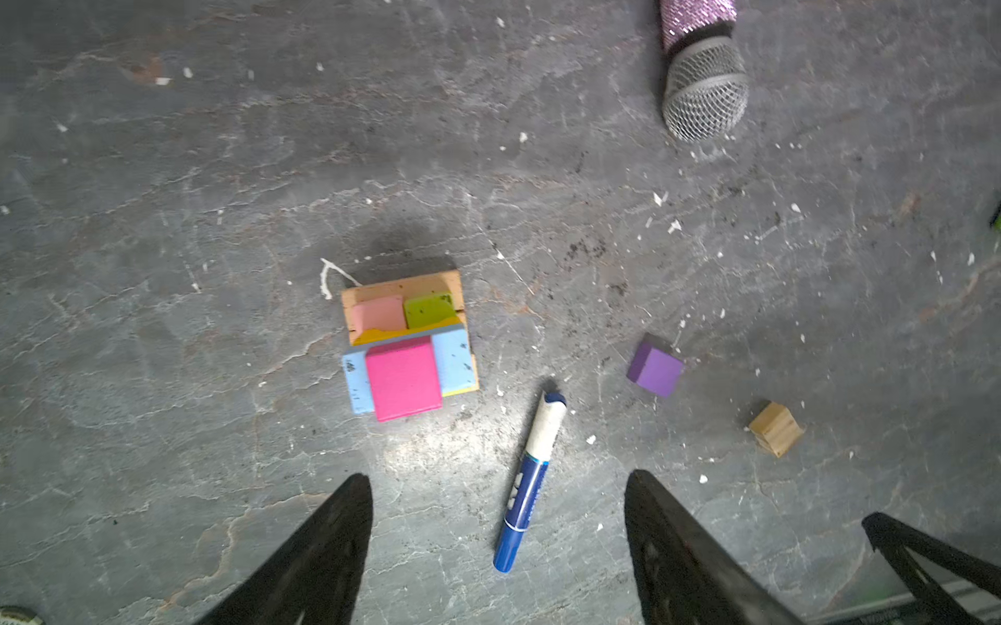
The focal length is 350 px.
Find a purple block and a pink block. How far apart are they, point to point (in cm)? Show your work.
Purple block: at (655, 370), depth ≈ 26.4 cm
Pink block: at (401, 365), depth ≈ 15.6 cm
Difference in the image plane ≈ 16.2 cm
Depth difference = 26.4 - 15.6 = 10.8 cm
Distance = √(difference in the image plane² + depth difference²) = √(16.2² + 10.8²) = 19.5 cm
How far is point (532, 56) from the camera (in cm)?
23.8
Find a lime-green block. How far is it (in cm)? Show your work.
Position in the image: (425, 309)
Edge pixels: (404, 315), (452, 305)
Size in pixels = √((452 - 404)² + (315 - 305)²) = 49 px
True size ≈ 3.0 cm
Distance from the camera = focal length · true size / size in pixels = 350 · 3.0 / 49 = 21.4 cm
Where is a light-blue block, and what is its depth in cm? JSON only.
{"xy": [450, 339], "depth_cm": 17.4}
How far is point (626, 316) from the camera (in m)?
0.272
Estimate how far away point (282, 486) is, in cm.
23.9
